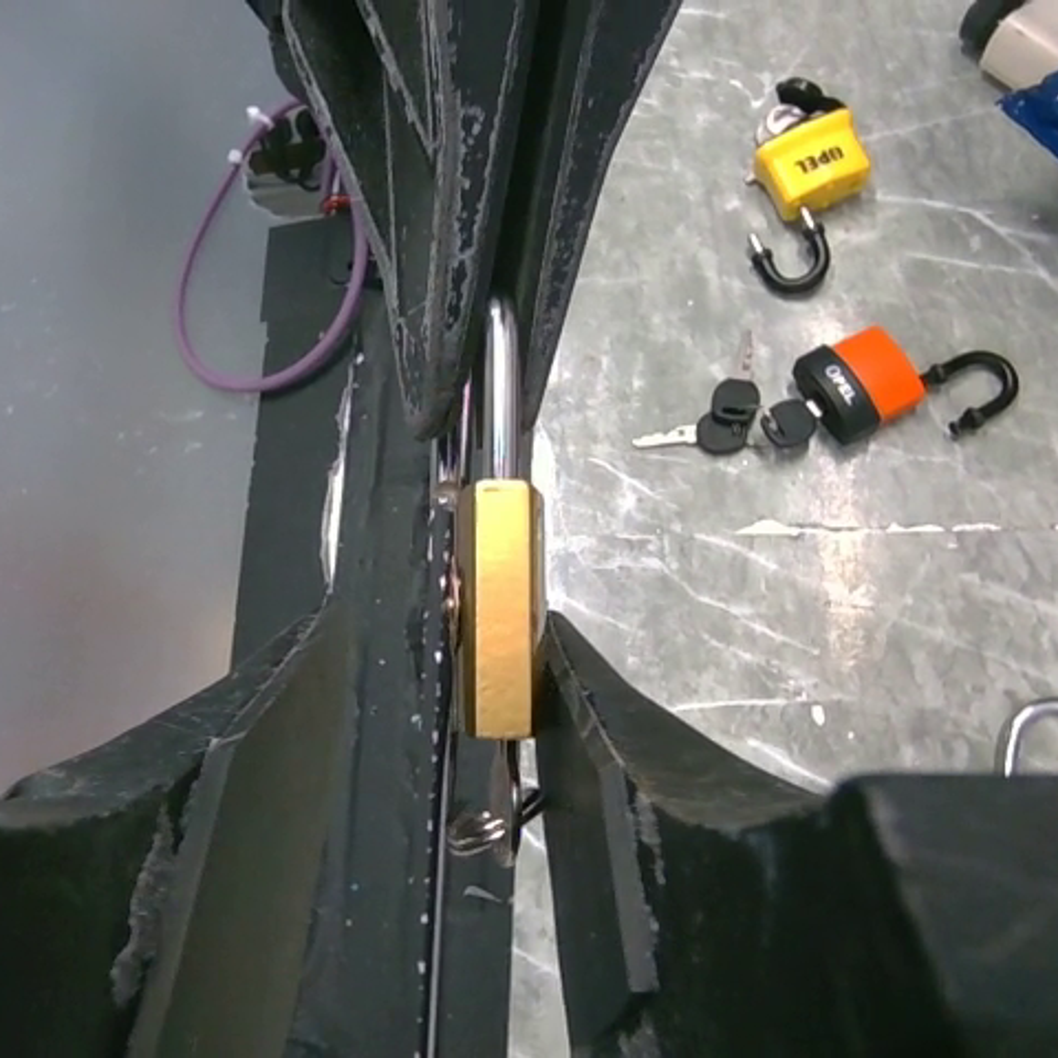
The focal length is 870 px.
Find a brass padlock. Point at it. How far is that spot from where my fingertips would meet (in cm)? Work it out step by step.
Where the fingertips would meet: at (432, 632), depth: about 14.9 cm
Brass padlock: at (499, 534), depth: about 10.6 cm
Ahead = object depth - fingertip depth = 10.6 - 14.9 = -4.3 cm
Right of the fingertips: about 1.0 cm
Down from the fingertips: about -1.7 cm
Total distance = sqrt(ahead^2 + right^2 + down^2) = sqrt((-4.3)^2 + 1.0^2 + (-1.7)^2) = 4.7 cm
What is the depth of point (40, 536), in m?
0.52
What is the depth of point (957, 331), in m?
0.41
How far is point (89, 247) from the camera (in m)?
0.57
